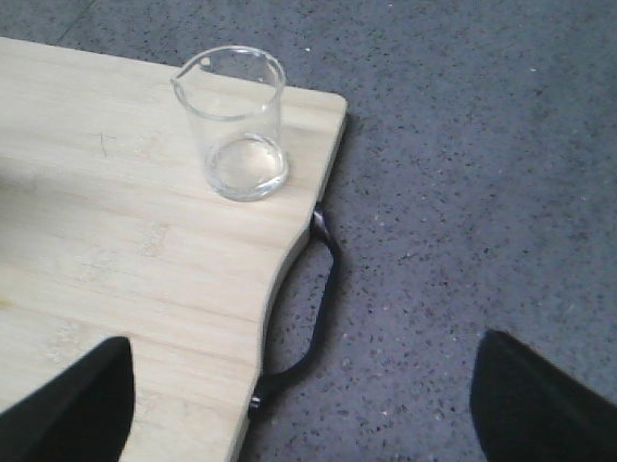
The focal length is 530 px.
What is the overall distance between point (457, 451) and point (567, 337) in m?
0.077

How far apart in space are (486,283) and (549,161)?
9.8 centimetres

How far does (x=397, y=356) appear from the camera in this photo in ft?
0.792

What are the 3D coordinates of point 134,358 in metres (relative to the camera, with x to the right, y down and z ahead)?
(-0.073, 0.053, 0.224)

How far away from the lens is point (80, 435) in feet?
0.296

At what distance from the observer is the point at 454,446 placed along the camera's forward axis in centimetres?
21.9

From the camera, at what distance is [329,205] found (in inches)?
11.53

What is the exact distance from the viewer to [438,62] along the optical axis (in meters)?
0.367

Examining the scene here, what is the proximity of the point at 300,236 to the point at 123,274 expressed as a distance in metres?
0.084

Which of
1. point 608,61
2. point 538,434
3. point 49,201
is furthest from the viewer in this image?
point 608,61

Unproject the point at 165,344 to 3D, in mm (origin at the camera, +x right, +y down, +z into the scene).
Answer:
(-61, 48, 227)

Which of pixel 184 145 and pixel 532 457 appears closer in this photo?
pixel 532 457

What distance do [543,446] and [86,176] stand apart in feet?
0.844

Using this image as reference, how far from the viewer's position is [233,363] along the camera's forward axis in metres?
0.221

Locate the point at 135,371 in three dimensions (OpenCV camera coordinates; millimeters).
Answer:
(-71, 58, 220)

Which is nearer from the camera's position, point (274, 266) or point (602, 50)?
point (274, 266)

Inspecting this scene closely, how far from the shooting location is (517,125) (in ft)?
1.080

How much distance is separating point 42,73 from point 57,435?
1.009 ft

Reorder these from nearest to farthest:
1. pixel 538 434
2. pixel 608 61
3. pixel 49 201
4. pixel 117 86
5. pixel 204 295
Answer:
pixel 538 434, pixel 204 295, pixel 49 201, pixel 117 86, pixel 608 61

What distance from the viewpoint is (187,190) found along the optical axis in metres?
0.277

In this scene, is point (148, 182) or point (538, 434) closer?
point (538, 434)

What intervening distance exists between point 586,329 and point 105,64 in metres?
0.311

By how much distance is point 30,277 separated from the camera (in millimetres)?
247
